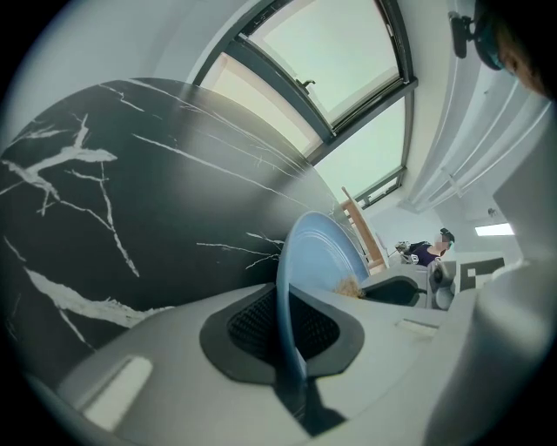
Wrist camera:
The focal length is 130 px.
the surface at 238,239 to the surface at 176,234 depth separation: 36 millimetres
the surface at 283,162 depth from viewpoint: 306 millimetres
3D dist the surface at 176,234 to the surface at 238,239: 51 millimetres
